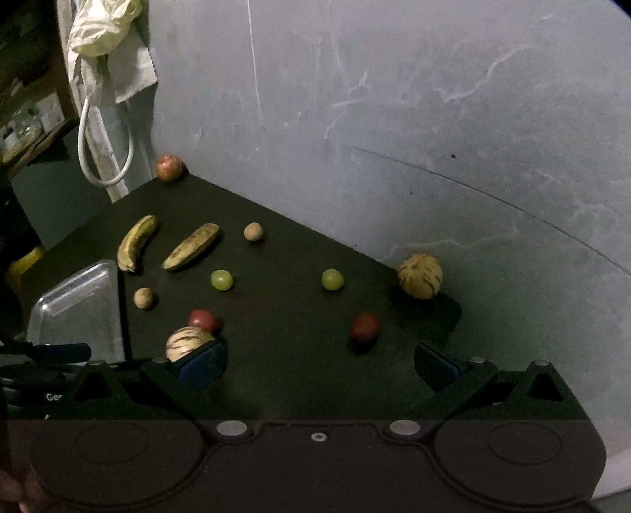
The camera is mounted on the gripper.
Width of the red fruit at column 366, row 326 please.
[1] 0.014 meters [2] 0.030 meters
[2] 0.030 meters

How much distance lies between the metal tray at column 79, row 310 and the striped yellow melon at column 419, row 273, point to point?
[1] 0.957 meters [2] 0.482 meters [3] 0.243 meters [4] 0.122 meters
[2] 0.482 meters

Now determine: the red fruit at column 366, row 326 or the metal tray, which is farther from the camera?
[1] the red fruit [2] the metal tray
[2] the metal tray

